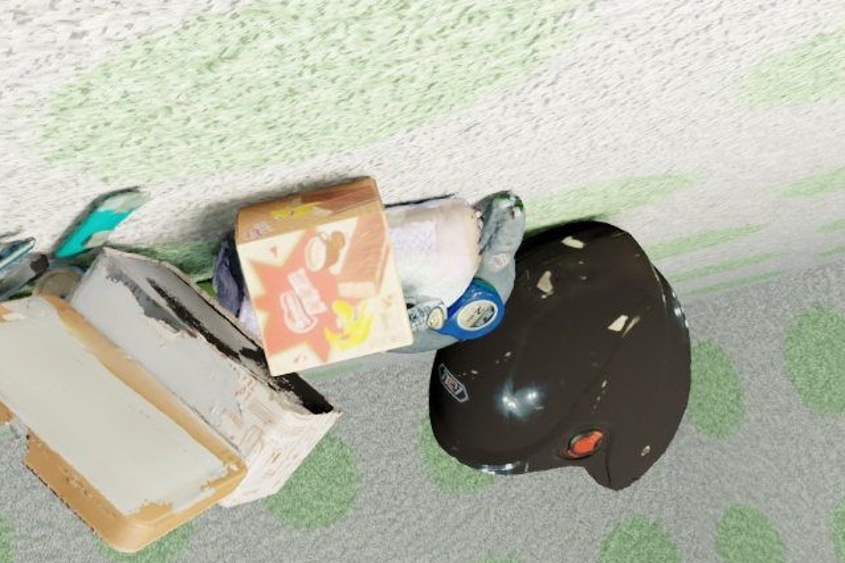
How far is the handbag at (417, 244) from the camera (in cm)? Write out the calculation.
Edges: (218, 301), (479, 249)
Real size ≈ 20.5 cm
Size in the image = sqrt((479 - 218)^2 + (301 - 249)^2) = 266 px
Focal length ≈ 1220 px
Distance from the camera = focal length * real size / size in the image = 1220 * 20.5 / 266 = 94.0 cm
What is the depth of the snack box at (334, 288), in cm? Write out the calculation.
Edges: (301, 193), (340, 362)
Real size ≈ 11.2 cm
Size in the image = sqrt((340 - 301)^2 + (362 - 193)^2) = 173 px
Distance from the camera = focal length * real size / size in the image = 1220 * 11.2 / 173 = 79.0 cm
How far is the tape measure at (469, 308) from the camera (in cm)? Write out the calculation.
Edges: (495, 288), (451, 338)
Real size ≈ 5.6 cm
Size in the image = sqrt((495 - 451)^2 + (338 - 288)^2) = 67 px
Distance from the camera = focal length * real size / size in the image = 1220 * 5.6 / 67 = 102.0 cm
